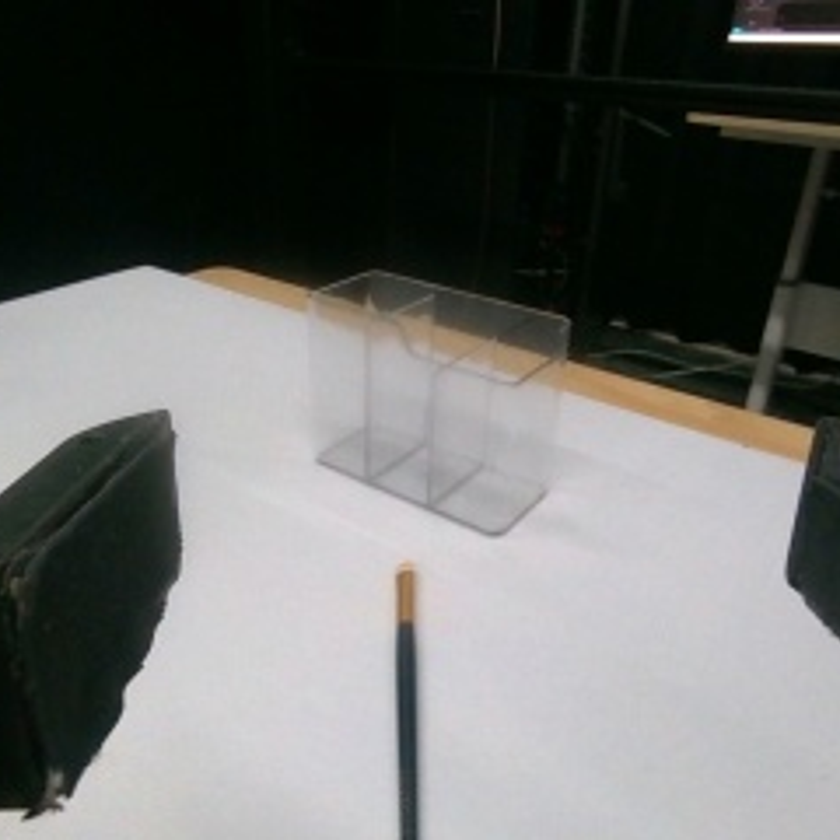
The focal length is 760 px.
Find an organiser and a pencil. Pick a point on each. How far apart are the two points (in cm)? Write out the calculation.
Organiser: at (439, 393), depth ≈ 37.3 cm
Pencil: at (404, 701), depth ≈ 29.0 cm
Difference in the image plane ≈ 12.1 cm
Depth difference = 37.3 - 29.0 = 8.3 cm
Distance = sqrt(difference in the image plane^2 + depth difference^2) = sqrt(12.1^2 + 8.3^2) = 14.7 cm
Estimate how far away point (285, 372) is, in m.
0.560
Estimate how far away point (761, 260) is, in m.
2.023
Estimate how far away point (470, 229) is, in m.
1.602
